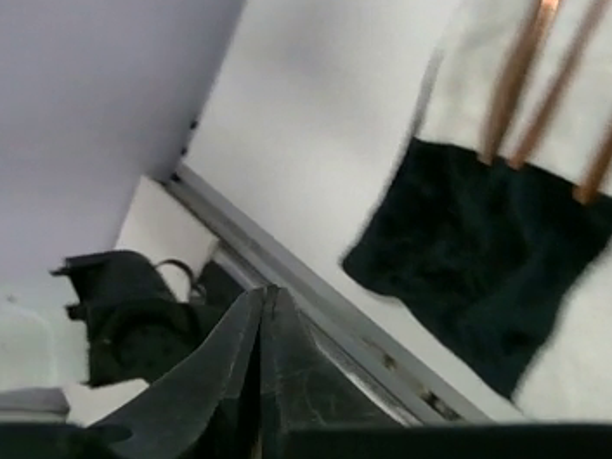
how much further is the spot at pixel (359, 99) than the spot at pixel (453, 250) from the cam
=> 10.8 cm.
Find which of the spot at pixel (555, 246) and the spot at pixel (35, 134) lies farther from the camera.
=> The spot at pixel (35, 134).
In terms of distance to the camera, which is greater: the spot at pixel (323, 229) or the spot at pixel (377, 264)?
=> The spot at pixel (323, 229).
Next, the distance between the spot at pixel (453, 250) and the spot at pixel (377, 264).
=> 4.9 cm.
What is the distance between the spot at pixel (555, 246) and the spot at pixel (392, 141), measured point to point?
=> 15.2 cm.
What's the spatial distance between the spot at pixel (323, 229) and the spot at pixel (35, 134)?
=> 33.9 cm.
Give me the depth of the spot at pixel (392, 141).
=> 45.5 cm.
